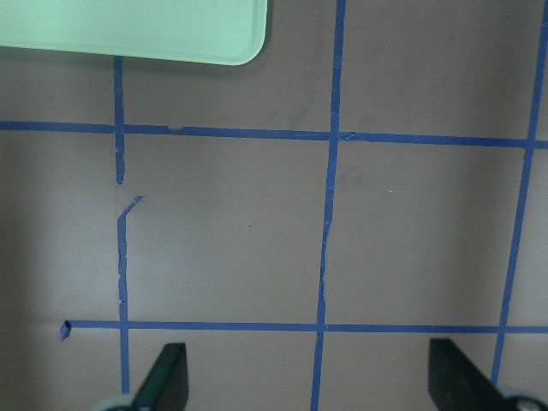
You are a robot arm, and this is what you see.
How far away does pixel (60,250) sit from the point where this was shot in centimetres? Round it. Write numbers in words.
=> Forty-seven centimetres
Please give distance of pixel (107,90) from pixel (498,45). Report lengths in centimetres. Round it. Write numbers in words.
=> Forty-four centimetres
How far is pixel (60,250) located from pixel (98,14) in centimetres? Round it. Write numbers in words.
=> Twenty-seven centimetres
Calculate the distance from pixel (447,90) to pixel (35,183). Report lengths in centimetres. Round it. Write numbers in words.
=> Forty-eight centimetres
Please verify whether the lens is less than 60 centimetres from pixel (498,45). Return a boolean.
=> True
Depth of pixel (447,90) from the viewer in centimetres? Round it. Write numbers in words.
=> Forty-six centimetres
